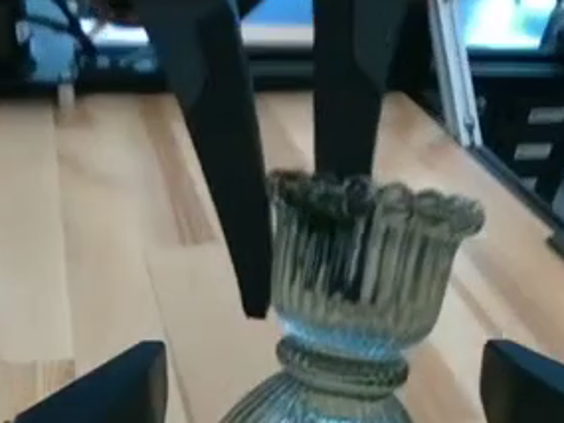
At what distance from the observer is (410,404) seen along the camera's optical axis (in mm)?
300

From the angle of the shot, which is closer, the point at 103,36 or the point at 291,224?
the point at 291,224

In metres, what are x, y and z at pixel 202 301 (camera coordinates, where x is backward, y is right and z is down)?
(-0.344, -0.043, 0.049)

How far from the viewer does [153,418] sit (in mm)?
95

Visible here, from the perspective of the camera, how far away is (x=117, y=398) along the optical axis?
80mm

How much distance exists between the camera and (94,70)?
0.54 meters

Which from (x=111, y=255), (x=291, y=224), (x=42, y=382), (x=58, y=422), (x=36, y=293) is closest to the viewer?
(x=58, y=422)

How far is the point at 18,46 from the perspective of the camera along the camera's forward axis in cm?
51.8

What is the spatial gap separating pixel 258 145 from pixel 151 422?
51mm

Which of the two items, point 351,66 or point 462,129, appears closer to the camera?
point 351,66

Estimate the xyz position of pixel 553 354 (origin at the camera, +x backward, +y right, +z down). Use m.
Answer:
(-0.341, 0.146, 0.077)

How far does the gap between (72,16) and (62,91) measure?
0.251 feet

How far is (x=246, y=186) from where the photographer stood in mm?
117

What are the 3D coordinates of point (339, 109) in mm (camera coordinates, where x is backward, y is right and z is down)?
(-117, 10, -18)

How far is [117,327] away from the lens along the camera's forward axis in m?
0.32

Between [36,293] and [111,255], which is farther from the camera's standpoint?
[111,255]

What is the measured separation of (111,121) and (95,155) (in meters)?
0.06

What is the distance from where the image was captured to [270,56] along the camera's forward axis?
61.1 cm

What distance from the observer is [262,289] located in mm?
121

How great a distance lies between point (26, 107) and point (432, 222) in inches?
18.70

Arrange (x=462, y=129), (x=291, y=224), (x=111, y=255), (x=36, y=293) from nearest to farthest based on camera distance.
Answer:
1. (x=291, y=224)
2. (x=36, y=293)
3. (x=111, y=255)
4. (x=462, y=129)

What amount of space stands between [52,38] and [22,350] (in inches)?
13.16
